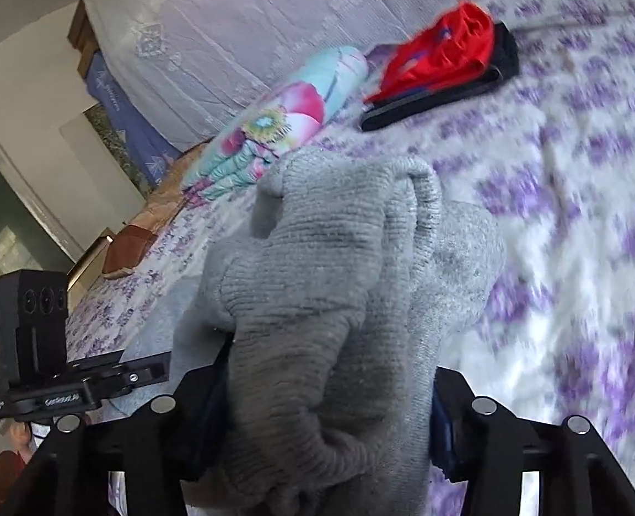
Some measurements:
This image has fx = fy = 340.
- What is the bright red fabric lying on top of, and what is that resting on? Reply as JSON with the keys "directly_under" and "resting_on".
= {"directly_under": "black folded item", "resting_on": "bed"}
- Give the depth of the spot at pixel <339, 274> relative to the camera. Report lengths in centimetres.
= 8.6
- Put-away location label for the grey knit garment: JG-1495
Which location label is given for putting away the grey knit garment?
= The grey knit garment should go to location JG-1495.
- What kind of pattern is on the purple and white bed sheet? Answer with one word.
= Floral
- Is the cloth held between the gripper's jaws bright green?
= No, it's grey.
